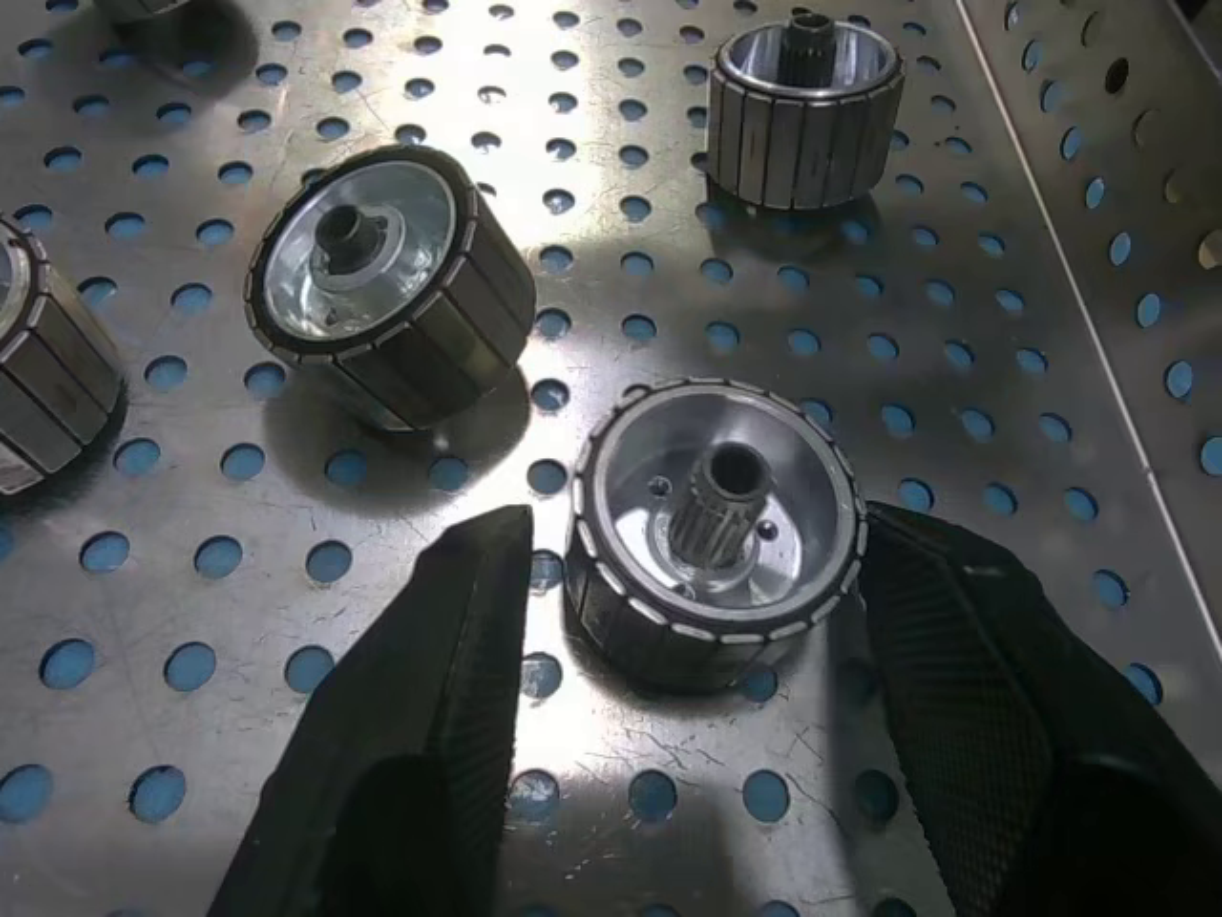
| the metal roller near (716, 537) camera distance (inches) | 3.8 |
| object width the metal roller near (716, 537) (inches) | 1.7 |
